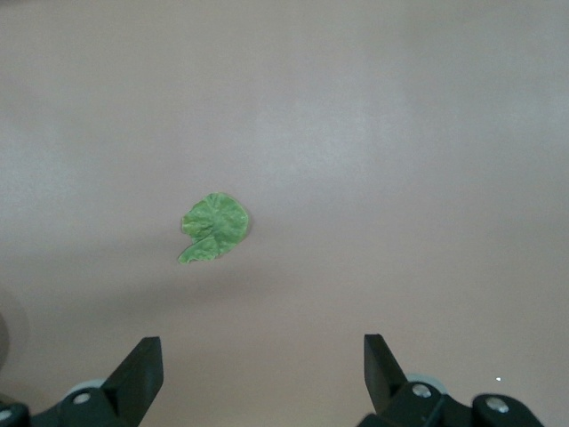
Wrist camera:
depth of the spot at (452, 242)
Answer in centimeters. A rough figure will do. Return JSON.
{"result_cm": 65}
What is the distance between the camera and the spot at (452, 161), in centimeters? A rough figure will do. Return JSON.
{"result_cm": 64}
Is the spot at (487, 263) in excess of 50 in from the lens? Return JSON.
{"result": false}
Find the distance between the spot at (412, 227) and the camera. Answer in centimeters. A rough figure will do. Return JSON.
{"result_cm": 64}
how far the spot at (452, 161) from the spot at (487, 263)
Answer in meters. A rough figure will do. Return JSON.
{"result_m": 0.21}
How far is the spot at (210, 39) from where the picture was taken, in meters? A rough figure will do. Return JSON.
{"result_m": 0.59}
